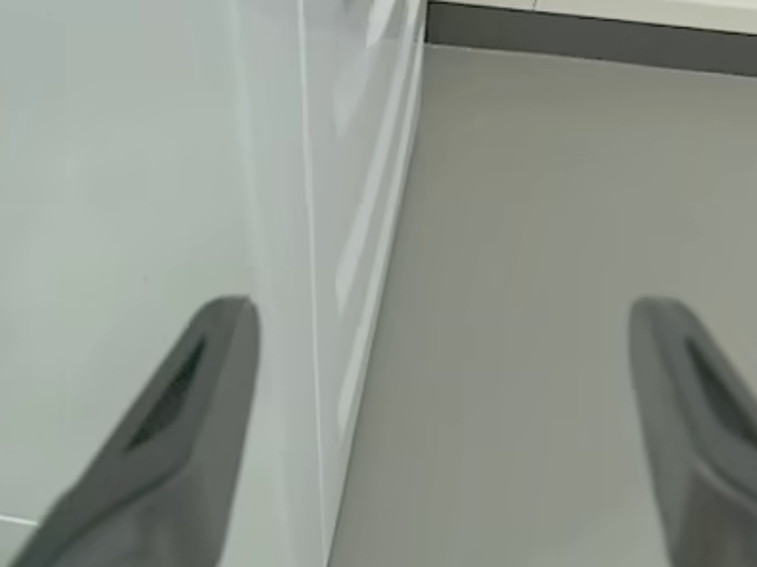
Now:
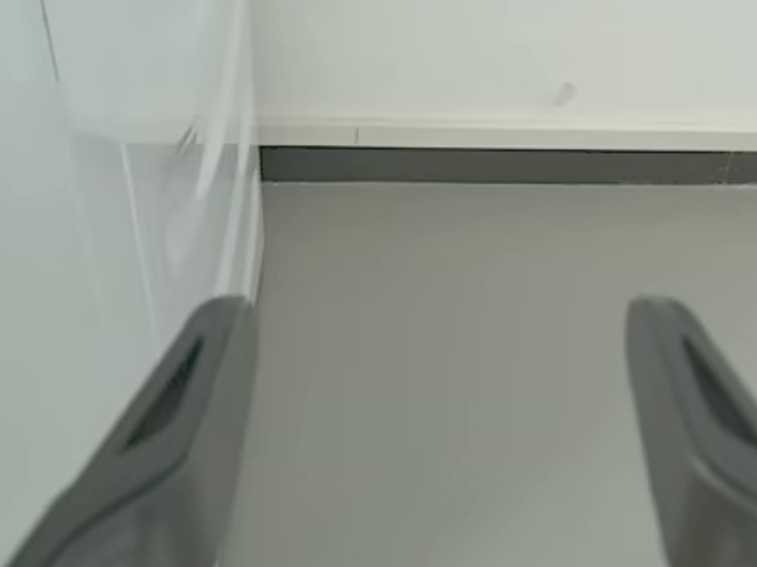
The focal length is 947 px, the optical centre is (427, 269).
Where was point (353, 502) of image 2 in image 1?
[498, 427]
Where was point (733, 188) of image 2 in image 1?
out of view
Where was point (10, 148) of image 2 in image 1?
out of view
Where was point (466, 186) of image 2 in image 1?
[654, 71]
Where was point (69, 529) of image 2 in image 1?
on the gripper
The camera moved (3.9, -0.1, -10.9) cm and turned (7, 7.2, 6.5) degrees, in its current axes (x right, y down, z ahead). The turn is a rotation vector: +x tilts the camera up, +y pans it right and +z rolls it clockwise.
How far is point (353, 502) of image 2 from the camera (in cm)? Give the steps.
In image 1: (498, 427)
Lens distortion: small
Without the rotation = (498, 427) rotated by (-7, -7.2, -6.5) degrees = (404, 546)
Shift in x = 404 - 353 = 51 px
Pixels from centre = 404 - 427 = -23 px
Depth = (focal length · move right - pixels from centre · move ahead) / shift = (947 · 3.9 - (-23) · (-10.9)) / 51 = (3693.3 - 250.7) / 51 = 3442.6 / 51 = 67.5 cm
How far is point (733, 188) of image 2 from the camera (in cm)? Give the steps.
In image 1: out of view, so can't triangulate
Estimated depth ≈ 101.8 cm
